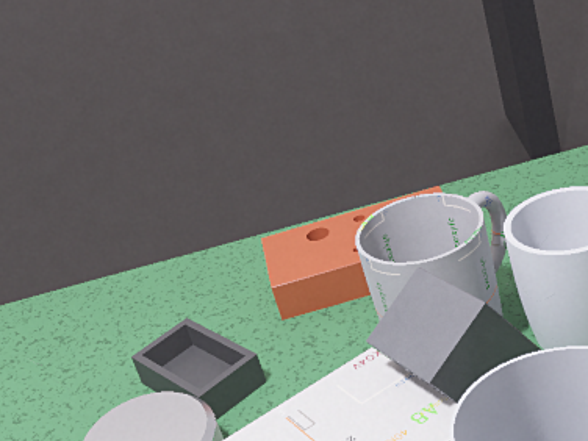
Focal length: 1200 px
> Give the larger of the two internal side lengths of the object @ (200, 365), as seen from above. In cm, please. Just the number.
6.6
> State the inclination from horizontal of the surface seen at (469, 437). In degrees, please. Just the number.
90
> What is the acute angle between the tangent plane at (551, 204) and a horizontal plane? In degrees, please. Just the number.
89
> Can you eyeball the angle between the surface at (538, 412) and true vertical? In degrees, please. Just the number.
1
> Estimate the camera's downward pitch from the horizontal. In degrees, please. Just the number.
29
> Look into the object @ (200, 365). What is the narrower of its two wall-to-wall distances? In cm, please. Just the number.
3.8
